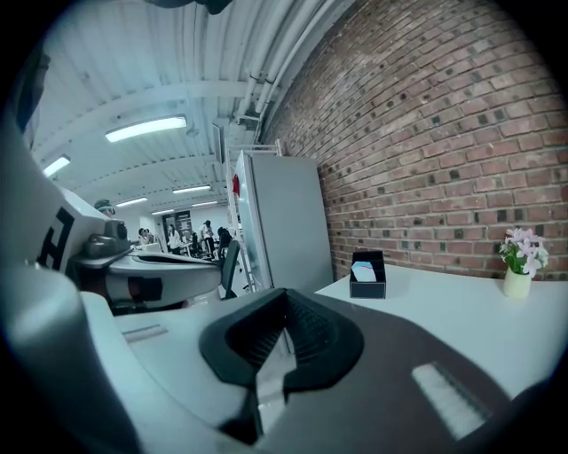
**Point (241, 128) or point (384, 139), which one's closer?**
Weighing point (384, 139) against point (241, 128) for camera distance, the nearer is point (384, 139).

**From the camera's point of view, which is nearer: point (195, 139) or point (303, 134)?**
Looking at point (195, 139) and point (303, 134), what sits nearer the lens is point (303, 134).

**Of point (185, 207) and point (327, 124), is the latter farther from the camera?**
No

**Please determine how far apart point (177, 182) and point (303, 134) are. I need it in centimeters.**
Point (177, 182) and point (303, 134) are 437 cm apart.

